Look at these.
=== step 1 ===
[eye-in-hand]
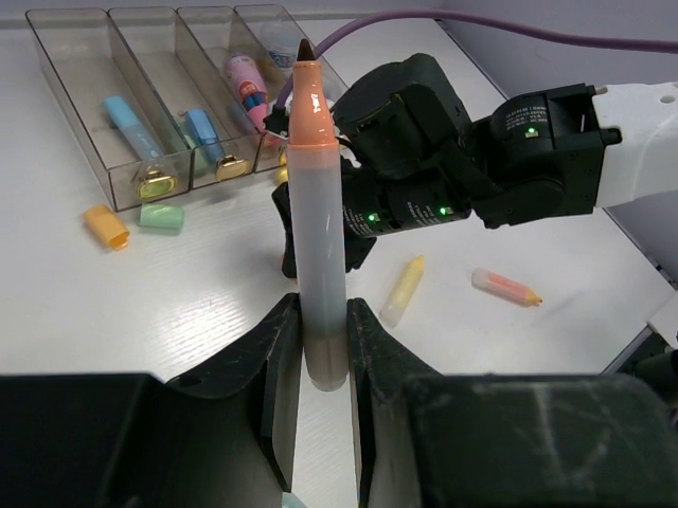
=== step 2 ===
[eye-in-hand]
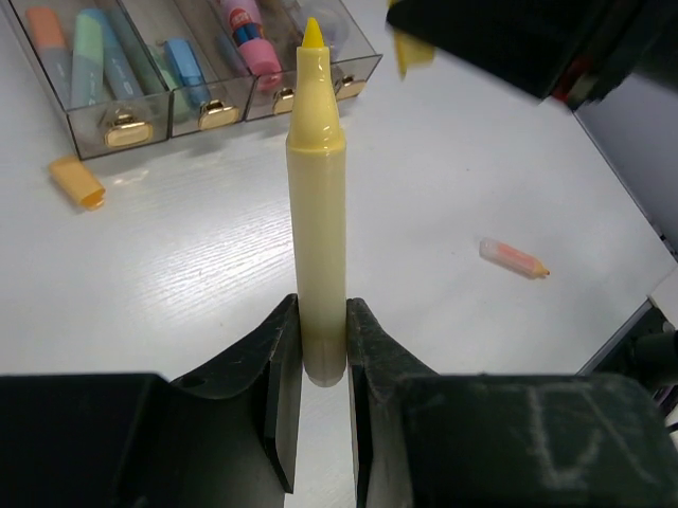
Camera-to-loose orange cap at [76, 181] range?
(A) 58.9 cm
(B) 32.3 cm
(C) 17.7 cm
B

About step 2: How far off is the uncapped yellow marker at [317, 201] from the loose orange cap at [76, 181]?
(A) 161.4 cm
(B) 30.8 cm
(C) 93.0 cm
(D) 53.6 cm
B

